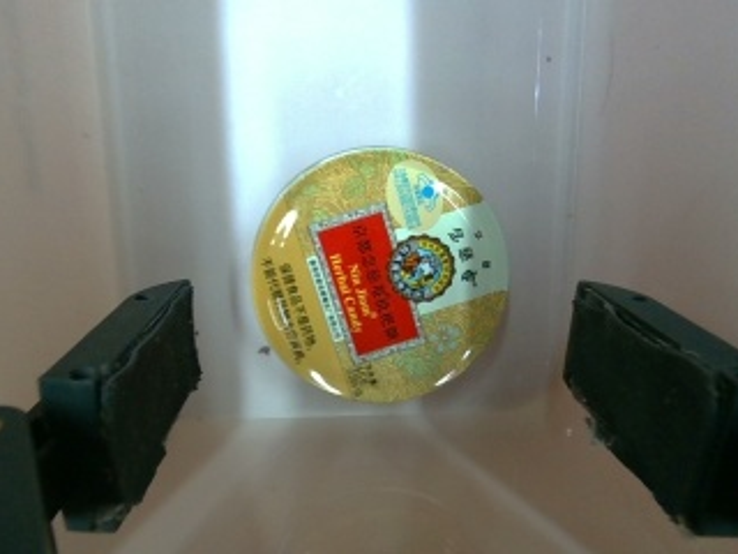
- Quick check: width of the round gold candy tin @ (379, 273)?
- Around 6.8cm.
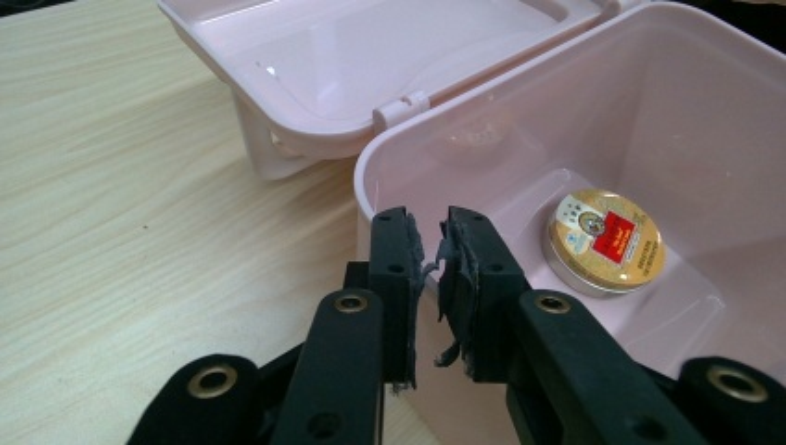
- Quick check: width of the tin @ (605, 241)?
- Around 6.9cm.
